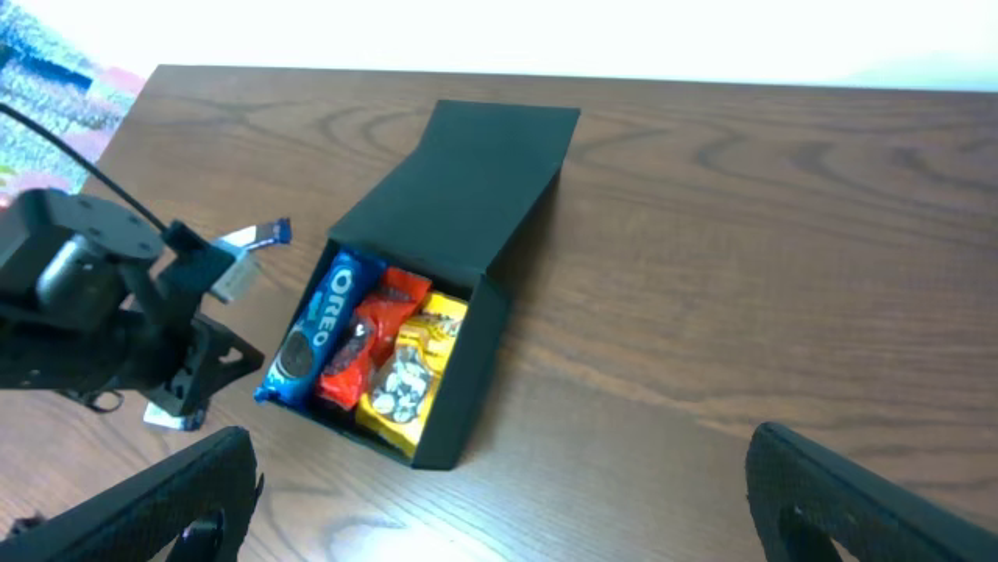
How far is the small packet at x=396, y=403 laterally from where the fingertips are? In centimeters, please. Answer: That's 9 cm left.
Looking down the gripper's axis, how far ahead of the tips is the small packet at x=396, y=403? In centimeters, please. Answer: 32 cm in the pointing direction.
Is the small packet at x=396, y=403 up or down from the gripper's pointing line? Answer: Shift down.
